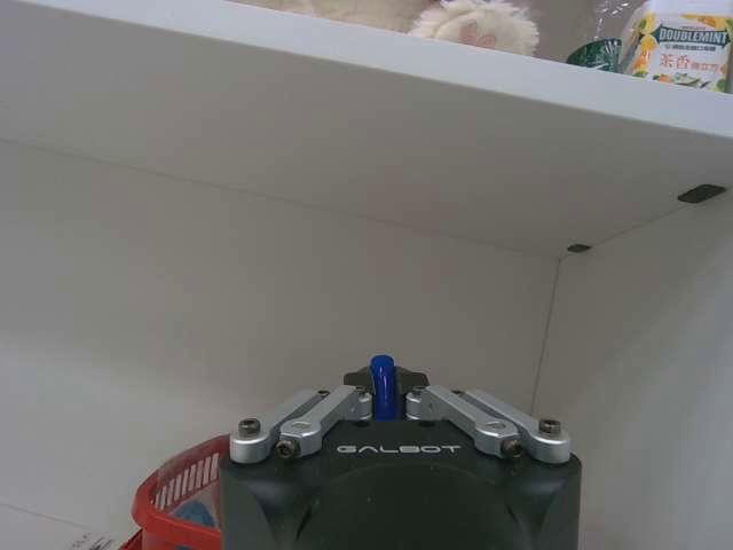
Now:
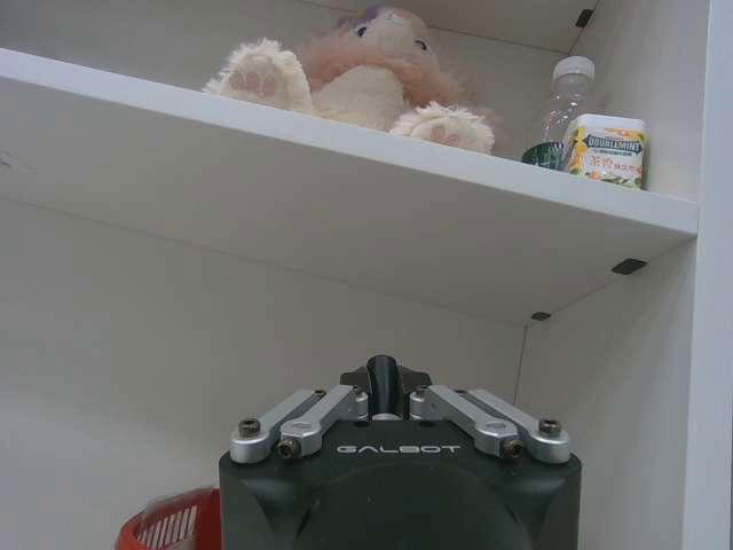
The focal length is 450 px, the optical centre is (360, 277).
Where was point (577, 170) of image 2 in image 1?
[643, 73]
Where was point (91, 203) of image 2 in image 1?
[75, 139]
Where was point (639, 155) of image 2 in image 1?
[726, 49]
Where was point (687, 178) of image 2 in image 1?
out of view
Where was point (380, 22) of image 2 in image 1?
out of view
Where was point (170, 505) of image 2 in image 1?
[189, 457]
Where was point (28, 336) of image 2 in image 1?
[31, 285]
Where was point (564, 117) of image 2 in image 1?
[622, 5]
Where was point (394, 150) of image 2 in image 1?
[416, 57]
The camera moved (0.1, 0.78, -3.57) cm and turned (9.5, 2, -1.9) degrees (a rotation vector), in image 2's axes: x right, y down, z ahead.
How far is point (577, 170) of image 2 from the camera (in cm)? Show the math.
In image 1: (643, 73)
Lens distortion: small
With the camera's turn undone = (643, 73) rotated by (-9.5, -2, 1.9) degrees = (612, 169)
Shift in x = 612 - 577 = 35 px
Pixels from centre = 612 - 360 = 252 px
Depth = (focal length * move right - pixels from centre * move ahead) / shift = (450 * 0.1 - 252 * (-3.57)) / 35 = (45 - (-899.64)) / 35 = 944.64 / 35 = 27.0 cm
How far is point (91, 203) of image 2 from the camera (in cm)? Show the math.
In image 1: (75, 139)
Lens distortion: small
With the camera's turn undone = (75, 139) rotated by (-9.5, -2, 1.9) degrees = (67, 206)
Shift in x = 67 - 91 = -24 px
Pixels from centre = 67 - 360 = -293 px
Depth = (focal length * move right - pixels from centre * move ahead) / shift = (450 * 0.1 - (-293) * (-3.57)) / (-24) = (45 - 1046.01) / (-24) = -1001.01 / (-24) = 41.7 cm
